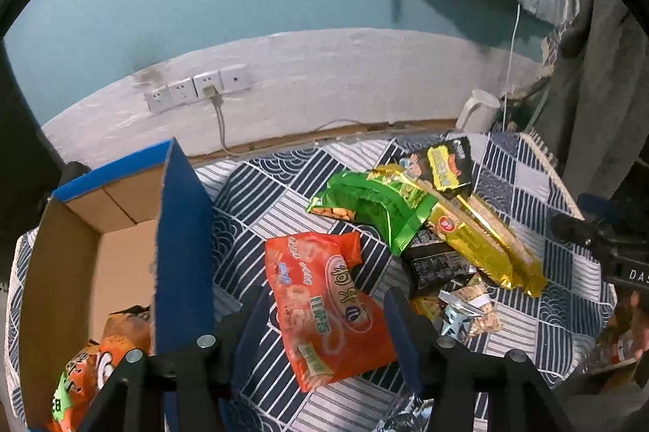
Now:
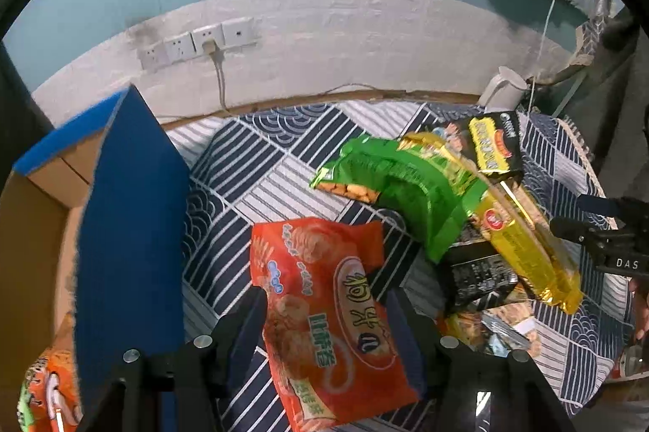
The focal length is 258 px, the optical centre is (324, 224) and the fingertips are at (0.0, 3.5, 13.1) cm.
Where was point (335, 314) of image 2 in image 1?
[328, 295]
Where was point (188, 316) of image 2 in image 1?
[218, 310]
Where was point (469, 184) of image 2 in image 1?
[421, 199]
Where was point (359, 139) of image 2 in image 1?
[340, 173]
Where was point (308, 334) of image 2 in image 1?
[310, 311]
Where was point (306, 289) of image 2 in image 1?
[307, 280]
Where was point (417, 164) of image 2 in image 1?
[379, 188]
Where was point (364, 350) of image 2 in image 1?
[350, 319]
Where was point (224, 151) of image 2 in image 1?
[239, 187]
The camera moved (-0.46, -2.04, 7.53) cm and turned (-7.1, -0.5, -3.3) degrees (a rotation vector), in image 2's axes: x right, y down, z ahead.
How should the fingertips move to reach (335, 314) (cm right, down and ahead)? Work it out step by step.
Match in image 1: (328, 295)
Lens distortion: small
Without the rotation = (328, 295) rotated by (7.1, 0.5, 3.3) degrees = (327, 262)
Parallax in y = 262 − 314 = -52 px
Pixels from centre = 262 − 224 = 38 px
Depth = (focal length × move down − pixels from centre × move ahead) / parallax = (258 × (-2.04) − 38 × 7.53) / (-52) = (-526.32 − 286.14) / (-52) = -812.46 / (-52) = 15.6 cm
Right of the camera ≈ 0.7 cm
Down from the camera ≈ 5.6 cm
Offset = (right, down, depth) − fingertips = (0.7, 5.6, 15.6) − (0.0, 3.5, 13.1) = (0.7, 2.1, 2.5) cm
Would the fingertips close on that exact spot? no
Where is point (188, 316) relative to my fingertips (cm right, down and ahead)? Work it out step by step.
Match in image 1: (218, 310)
Lens distortion: too large to triangulate
Estimated depth ≈ 16.6 cm
Right of the camera ≈ -10.2 cm
Down from the camera ≈ 6.9 cm
Offset = (right, down, depth) − fingertips = (-10.2, 6.9, 16.6) − (0.0, 3.5, 13.1) = (-10.2, 3.4, 3.5) cm
Would the fingertips close on that exact spot? no
